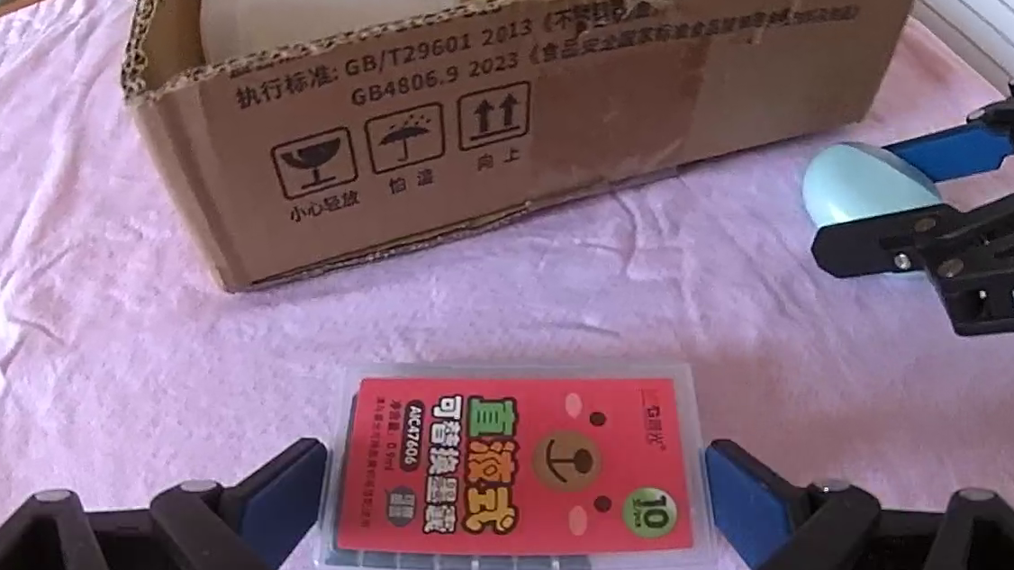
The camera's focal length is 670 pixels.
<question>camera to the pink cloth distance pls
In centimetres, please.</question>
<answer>19.2 centimetres</answer>
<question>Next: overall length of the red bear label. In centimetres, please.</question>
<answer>7.7 centimetres</answer>
